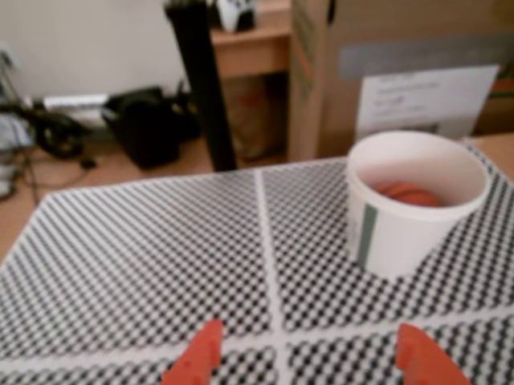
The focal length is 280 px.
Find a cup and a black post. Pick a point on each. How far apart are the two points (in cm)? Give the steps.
Cup: at (401, 233), depth: about 20.0 cm
Black post: at (201, 89), depth: about 29.9 cm
Gap in the image plane: about 21.5 cm
Depth gap = 29.9 - 20.0 = 9.9 cm
Distance = sqrt(gap in the image plane^2 + depth gap^2) = sqrt(21.5^2 + 9.9^2) = 23.7 cm
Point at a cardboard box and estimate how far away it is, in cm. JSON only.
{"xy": [401, 65], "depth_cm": 40.2}
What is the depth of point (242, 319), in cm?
22.2
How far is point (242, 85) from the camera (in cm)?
102.1
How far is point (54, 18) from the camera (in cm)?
143.6
